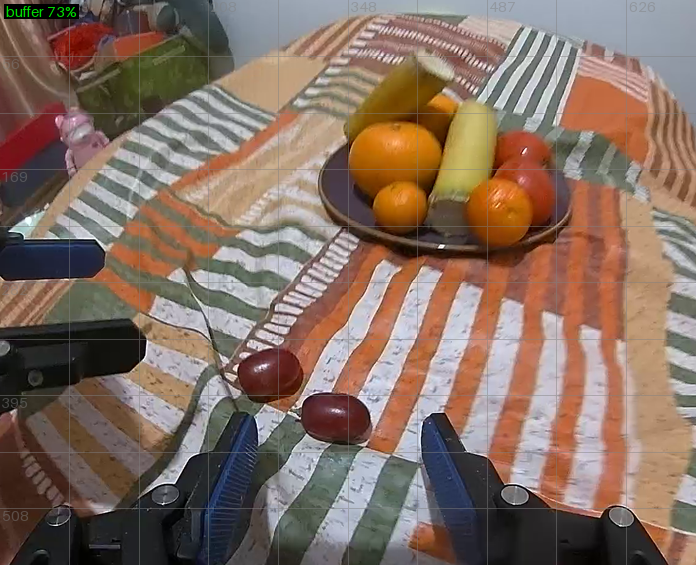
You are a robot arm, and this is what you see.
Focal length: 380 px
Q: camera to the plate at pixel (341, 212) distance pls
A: It's roughly 25.0 cm from the lens.
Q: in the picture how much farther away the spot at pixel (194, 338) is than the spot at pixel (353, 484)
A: 5.2 cm more distance.
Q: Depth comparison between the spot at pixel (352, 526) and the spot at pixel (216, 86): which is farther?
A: The spot at pixel (216, 86), I'd say.
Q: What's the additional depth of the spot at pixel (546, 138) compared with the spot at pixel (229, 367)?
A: The spot at pixel (546, 138) is farther by 15.5 cm.
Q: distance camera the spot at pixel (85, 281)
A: The camera is 23.4 cm from the spot at pixel (85, 281).
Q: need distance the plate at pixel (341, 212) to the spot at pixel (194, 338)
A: Around 12.6 cm.
